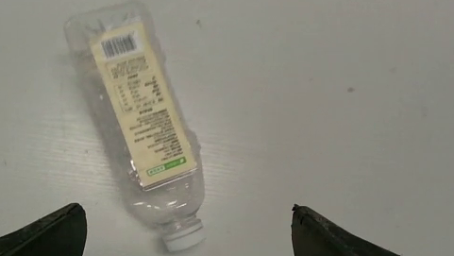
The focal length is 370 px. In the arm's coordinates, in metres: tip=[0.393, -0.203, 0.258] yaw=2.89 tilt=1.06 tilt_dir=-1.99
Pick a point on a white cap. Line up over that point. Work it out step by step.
White cap: at (183, 239)
Where the gripper would land: (132, 222)
Offset right in the image ≈ 0.043 m
Offset up in the image ≈ -0.017 m
Image right, in the arm's axes = (cos(yaw), sin(yaw)) = (cos(2.89), sin(2.89)) = (-0.969, 0.249)
Image up, in the arm's axes = (-sin(yaw), cos(yaw)) = (-0.249, -0.969)
Move = offset right × image right + offset up × image up = 0.043 × (-0.969, 0.249) + (-0.017) × (-0.249, -0.969) = (-0.037, 0.027) m
Goal = tip + move = (0.393, -0.203) + (-0.037, 0.027) = (0.356, -0.176) m
Distance to move = √((-0.037)² + 0.027²) = 0.046 m
Lined up before moving (within 0.02 m)? 0.046 ≥ 0.02, so no
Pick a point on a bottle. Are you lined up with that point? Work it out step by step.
Bottle: at (152, 148)
Where the gripper would land: (132, 222)
Offset right in the image ≈ 0.008 m
Offset up in the image ≈ 0.061 m
Image right, in the arm's axes = (cos(yaw), sin(yaw)) = (cos(2.89), sin(2.89)) = (-0.969, 0.249)
Image up, in the arm's axes = (-sin(yaw), cos(yaw)) = (-0.249, -0.969)
Move = offset right × image right + offset up × image up = 0.008 × (-0.969, 0.249) + 0.061 × (-0.249, -0.969) = (-0.023, -0.057) m
Goal = tip + move = (0.393, -0.203) + (-0.023, -0.057) = (0.370, -0.260) m
Distance to move = √((-0.023)² + (-0.057)²) = 0.061 m
Lined up (within 0.02 m)? 0.061 ≥ 0.02, so no
